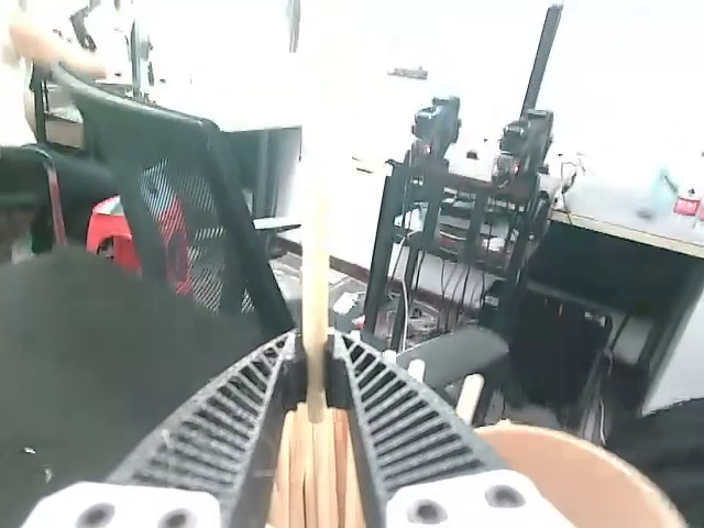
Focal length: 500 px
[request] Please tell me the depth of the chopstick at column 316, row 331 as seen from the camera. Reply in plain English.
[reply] Measured from the camera, the chopstick at column 316, row 331 is 12.7 cm away.
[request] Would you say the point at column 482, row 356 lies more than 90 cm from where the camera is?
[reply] no
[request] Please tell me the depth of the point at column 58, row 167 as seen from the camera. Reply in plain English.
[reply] The camera sees the point at column 58, row 167 at a depth of 158.2 cm.
